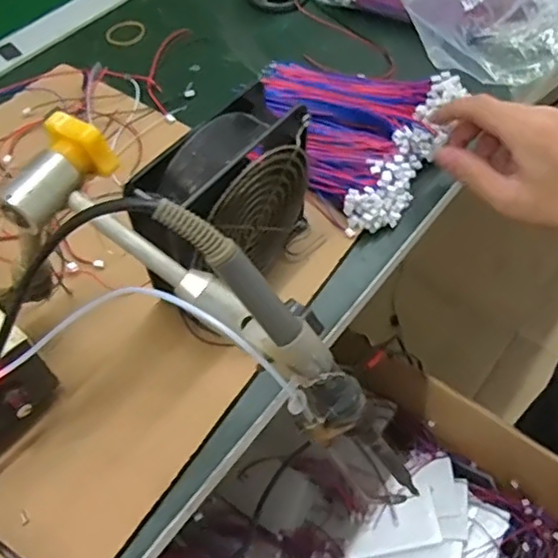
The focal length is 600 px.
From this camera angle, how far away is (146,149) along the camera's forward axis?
500mm

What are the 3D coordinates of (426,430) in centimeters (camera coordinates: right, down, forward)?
(17.4, 17.8, 70.6)

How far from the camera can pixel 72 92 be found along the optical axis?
0.523 m

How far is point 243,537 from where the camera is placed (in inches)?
24.40

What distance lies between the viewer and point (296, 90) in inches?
19.92

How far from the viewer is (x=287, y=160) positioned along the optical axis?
366 millimetres

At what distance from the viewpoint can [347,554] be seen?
0.652 metres

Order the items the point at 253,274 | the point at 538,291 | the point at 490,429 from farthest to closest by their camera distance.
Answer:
the point at 538,291, the point at 490,429, the point at 253,274

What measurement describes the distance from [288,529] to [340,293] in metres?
0.331

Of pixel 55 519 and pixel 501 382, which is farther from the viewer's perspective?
pixel 501 382

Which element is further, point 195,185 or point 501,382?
point 501,382

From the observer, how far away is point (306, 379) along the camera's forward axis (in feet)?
0.858

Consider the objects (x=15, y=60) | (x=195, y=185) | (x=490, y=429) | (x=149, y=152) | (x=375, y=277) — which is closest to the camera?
(x=195, y=185)

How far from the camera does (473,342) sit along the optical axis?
1269 millimetres

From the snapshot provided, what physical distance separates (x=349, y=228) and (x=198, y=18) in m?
0.308

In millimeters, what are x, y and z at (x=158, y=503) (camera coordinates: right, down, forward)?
(-67, 126, 347)

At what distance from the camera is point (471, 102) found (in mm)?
400

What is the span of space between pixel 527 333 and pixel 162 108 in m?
0.989

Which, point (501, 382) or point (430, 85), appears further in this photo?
point (501, 382)

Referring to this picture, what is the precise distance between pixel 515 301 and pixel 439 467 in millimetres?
664

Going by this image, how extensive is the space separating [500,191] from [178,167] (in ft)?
0.723

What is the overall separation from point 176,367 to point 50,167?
0.521 ft

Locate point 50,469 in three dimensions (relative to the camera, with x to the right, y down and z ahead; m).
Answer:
(-0.133, 0.111, 0.360)
